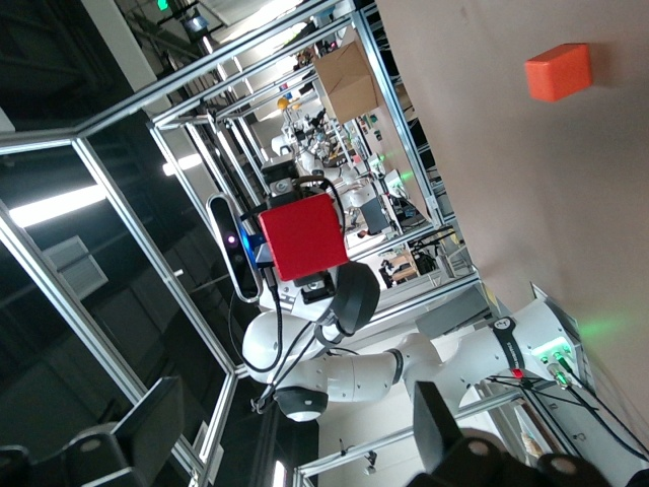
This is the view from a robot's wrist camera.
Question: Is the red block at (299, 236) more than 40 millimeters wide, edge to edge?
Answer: yes

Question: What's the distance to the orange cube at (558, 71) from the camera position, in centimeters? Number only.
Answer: 46.1

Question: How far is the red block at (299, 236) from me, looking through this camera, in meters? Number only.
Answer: 0.290

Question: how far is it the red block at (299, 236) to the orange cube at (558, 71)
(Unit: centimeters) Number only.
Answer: 39.5

